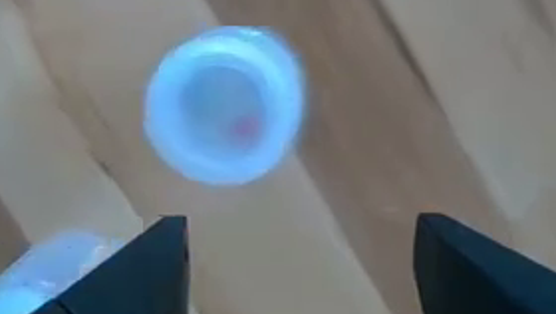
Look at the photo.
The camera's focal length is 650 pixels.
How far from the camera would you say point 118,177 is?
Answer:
Around 7.9 inches
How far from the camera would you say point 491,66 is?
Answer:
Around 7.5 inches
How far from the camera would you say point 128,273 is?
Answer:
Around 3.2 inches
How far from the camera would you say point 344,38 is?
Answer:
Around 7.4 inches
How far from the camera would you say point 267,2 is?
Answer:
Around 7.4 inches
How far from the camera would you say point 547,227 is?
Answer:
Around 7.9 inches
